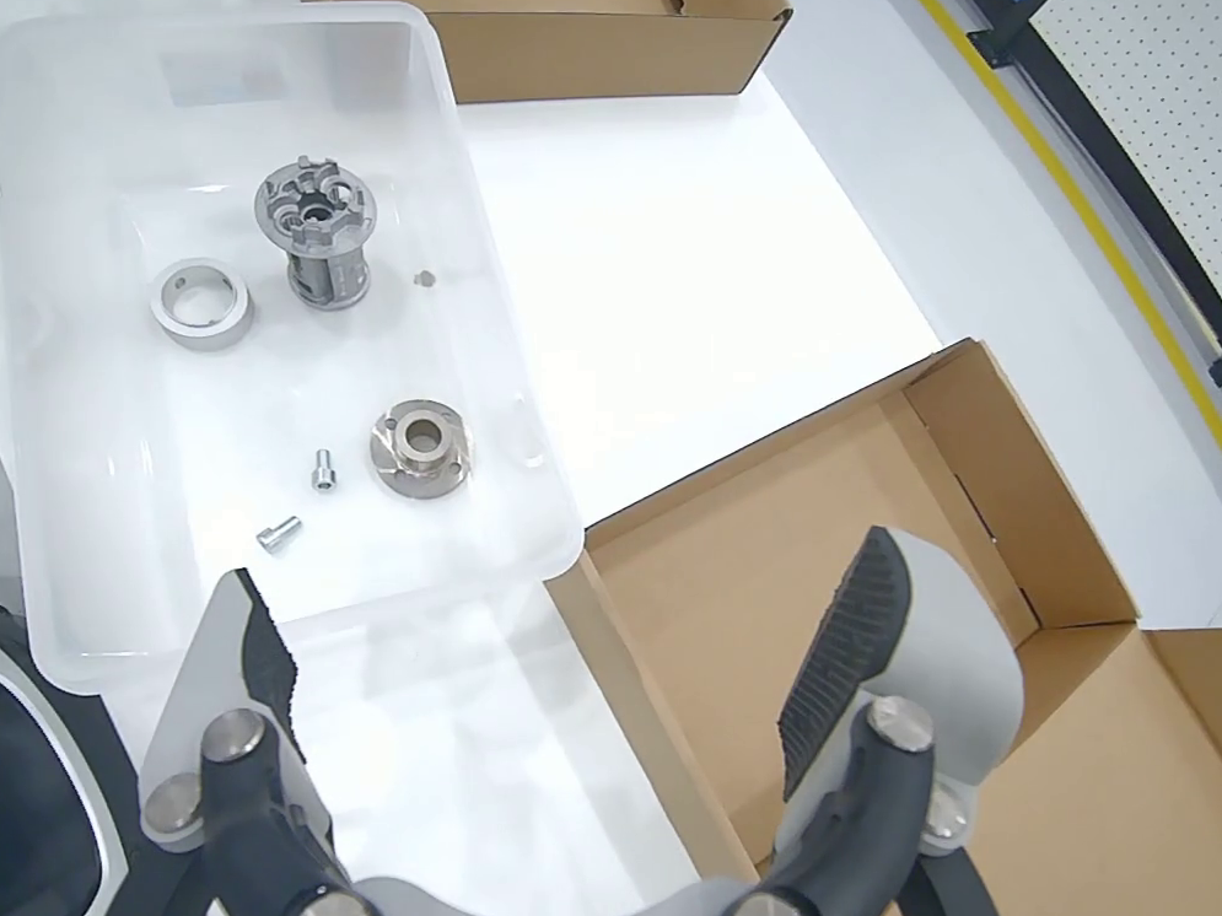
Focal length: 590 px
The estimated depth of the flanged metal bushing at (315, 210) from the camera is 28.0cm.
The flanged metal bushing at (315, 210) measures 4.8cm across.
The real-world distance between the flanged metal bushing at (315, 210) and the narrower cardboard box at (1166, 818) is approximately 52.9cm.
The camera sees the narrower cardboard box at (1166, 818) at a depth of 28.1cm.
